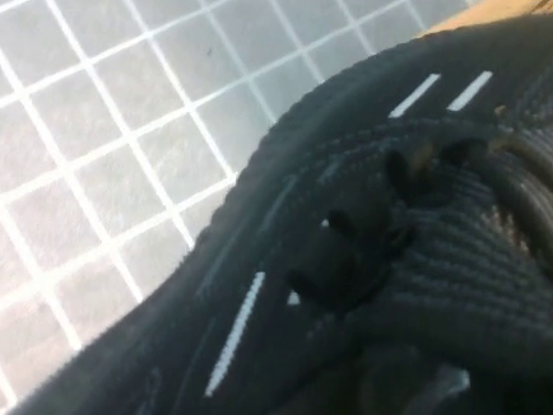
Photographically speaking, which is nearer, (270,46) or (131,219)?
(131,219)

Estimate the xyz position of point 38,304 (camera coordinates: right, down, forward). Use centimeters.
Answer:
(-12.4, 5.1, 39.9)

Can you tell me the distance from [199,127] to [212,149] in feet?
0.048

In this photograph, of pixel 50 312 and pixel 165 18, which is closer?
pixel 50 312

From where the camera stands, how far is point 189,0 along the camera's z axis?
0.460 meters

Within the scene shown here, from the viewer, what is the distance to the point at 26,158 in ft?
1.367

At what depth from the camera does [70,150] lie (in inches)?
16.64

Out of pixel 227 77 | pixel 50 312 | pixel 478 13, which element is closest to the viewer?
pixel 478 13

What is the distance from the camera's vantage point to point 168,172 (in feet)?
1.415

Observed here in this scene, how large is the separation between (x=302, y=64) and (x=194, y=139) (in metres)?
0.083

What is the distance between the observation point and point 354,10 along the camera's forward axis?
482 millimetres

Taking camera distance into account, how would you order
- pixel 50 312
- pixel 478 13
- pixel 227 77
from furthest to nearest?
pixel 227 77 → pixel 50 312 → pixel 478 13

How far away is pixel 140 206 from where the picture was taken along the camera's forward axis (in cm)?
42.3

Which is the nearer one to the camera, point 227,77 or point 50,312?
point 50,312

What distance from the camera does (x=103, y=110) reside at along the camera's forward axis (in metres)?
0.432

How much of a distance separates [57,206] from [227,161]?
9.7cm

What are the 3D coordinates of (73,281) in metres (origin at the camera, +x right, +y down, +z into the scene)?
(-0.108, 0.040, 0.406)

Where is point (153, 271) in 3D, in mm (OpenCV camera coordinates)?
(-67, 35, 416)

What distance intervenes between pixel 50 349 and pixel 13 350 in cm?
1.8

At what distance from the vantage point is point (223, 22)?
0.461 m

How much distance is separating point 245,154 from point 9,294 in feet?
0.489

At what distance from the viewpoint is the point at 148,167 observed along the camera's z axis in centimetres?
42.9

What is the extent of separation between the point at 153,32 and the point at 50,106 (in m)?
0.074
